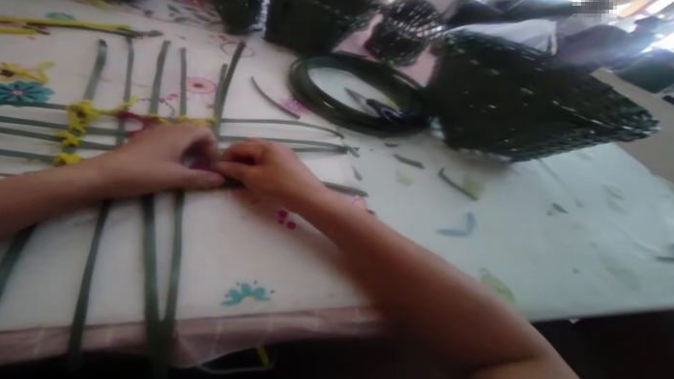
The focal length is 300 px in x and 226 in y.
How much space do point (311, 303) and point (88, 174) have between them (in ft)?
0.747

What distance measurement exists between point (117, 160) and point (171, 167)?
4.3 cm

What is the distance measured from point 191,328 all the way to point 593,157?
37.55 inches

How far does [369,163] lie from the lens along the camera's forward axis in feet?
1.476

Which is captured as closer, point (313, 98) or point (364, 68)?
point (313, 98)

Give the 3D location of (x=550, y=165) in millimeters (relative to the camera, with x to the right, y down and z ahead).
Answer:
(433, -73, 692)

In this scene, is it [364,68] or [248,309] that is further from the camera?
[364,68]

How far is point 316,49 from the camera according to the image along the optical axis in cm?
54.9

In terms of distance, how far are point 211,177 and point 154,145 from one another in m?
0.071

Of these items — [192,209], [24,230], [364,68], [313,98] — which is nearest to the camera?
[24,230]

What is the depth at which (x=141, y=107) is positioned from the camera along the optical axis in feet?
1.072

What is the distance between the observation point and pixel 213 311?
0.248 metres

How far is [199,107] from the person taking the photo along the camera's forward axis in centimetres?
36.0

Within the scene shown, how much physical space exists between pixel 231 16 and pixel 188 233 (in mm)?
556

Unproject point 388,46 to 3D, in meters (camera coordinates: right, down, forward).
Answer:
(0.133, -0.471, 0.706)

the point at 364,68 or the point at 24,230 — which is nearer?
the point at 24,230

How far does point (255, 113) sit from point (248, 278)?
0.272m

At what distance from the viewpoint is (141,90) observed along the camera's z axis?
33.8 cm

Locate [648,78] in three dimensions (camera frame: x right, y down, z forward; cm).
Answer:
(194.5, -94.0, 206.4)

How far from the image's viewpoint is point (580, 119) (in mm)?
423

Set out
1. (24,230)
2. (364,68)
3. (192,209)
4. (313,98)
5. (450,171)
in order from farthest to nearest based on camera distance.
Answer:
(364,68) > (450,171) > (313,98) > (192,209) > (24,230)

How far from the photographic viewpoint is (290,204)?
0.272 m

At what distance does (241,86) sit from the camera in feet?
1.406
